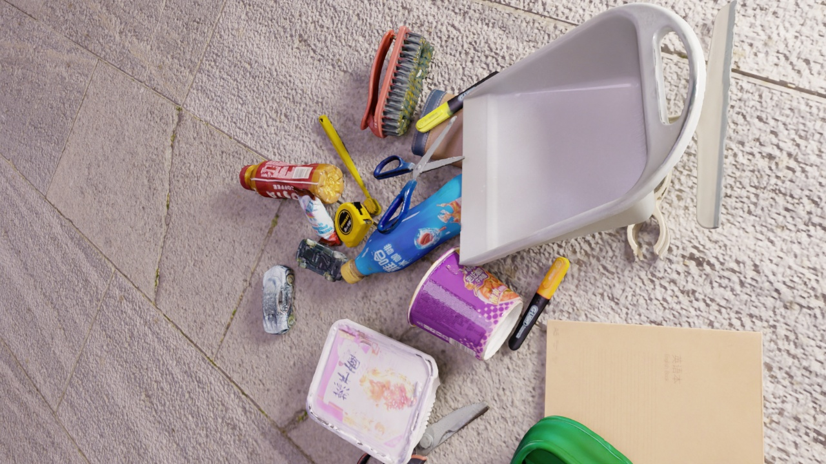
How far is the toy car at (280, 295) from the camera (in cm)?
88.5
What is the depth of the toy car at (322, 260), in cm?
84.5
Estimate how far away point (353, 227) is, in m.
0.81
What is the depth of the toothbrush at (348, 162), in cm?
85.5
